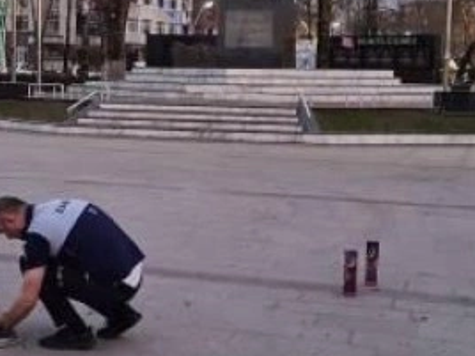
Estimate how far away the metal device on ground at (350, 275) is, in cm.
751.6
